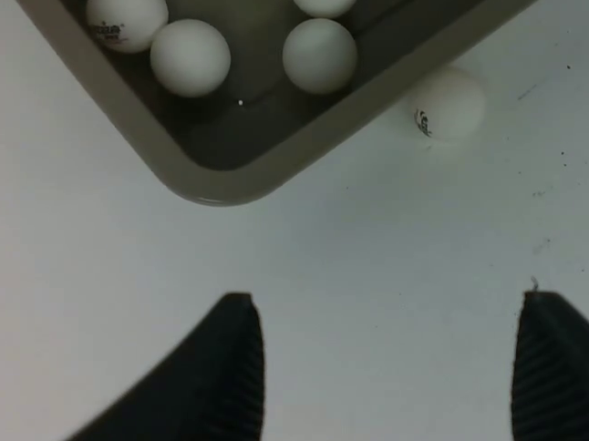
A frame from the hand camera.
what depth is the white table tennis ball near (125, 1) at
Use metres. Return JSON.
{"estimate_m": 0.408}
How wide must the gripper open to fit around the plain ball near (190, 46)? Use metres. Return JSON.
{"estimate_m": 0.040}
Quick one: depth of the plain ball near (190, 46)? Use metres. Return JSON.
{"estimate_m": 0.412}
